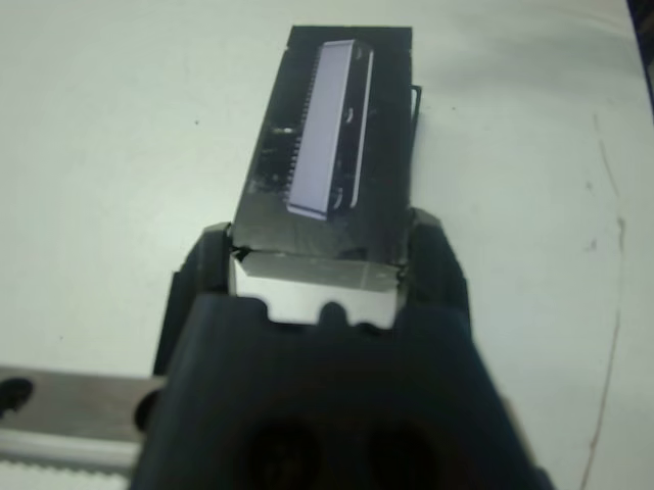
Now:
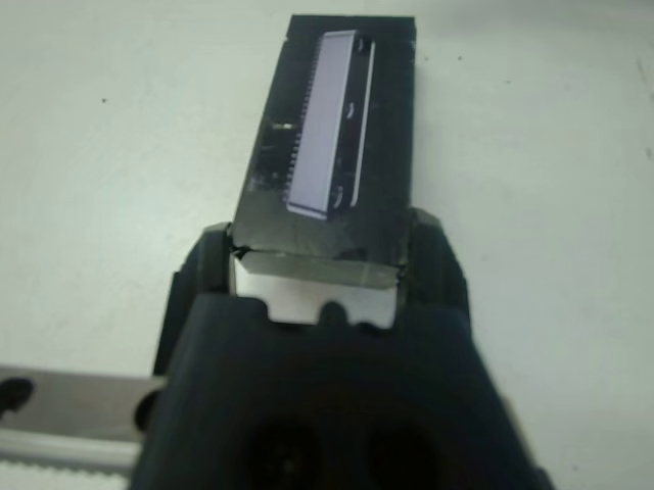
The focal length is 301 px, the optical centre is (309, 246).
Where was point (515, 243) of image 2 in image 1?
[477, 242]
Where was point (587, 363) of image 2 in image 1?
[517, 323]
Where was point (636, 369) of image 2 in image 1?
[553, 331]
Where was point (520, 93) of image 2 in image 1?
[494, 139]
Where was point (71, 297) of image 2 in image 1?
[178, 254]
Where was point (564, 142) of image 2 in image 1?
[522, 176]
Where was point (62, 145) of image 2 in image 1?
[169, 152]
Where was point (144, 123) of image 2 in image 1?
[227, 141]
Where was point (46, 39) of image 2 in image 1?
[150, 69]
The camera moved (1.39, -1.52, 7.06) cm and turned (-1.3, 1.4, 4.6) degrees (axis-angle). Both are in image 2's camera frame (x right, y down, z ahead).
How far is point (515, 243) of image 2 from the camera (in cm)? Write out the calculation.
Match in image 1: (477, 242)
Lens distortion: small
Corrected for the turn = (477, 242) rotated by (1.3, -1.4, -4.6) degrees = (467, 222)
Shift in x = 467 - 515 = -48 px
Pixels from centre = 467 - 309 = 158 px
Depth = (focal length * move right - pixels from centre * move ahead) / shift = (301 * 1.39 - 158 * 7.06) / (-48) = (418.39 - 1115.48) / (-48) = -697.09 / (-48) = 14.5 cm
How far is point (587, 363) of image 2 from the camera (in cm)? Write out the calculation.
Match in image 1: (517, 323)
Lens distortion: small
Corrected for the turn = (517, 323) rotated by (1.3, -1.4, -4.6) degrees = (510, 298)
Shift in x = 510 - 587 = -77 px
Pixels from centre = 510 - 309 = 201 px
Depth = (focal length * move right - pixels from centre * move ahead) / shift = (301 * 1.39 - 201 * 7.06) / (-77) = (418.39 - 1419.06) / (-77) = -1000.67 / (-77) = 13.0 cm
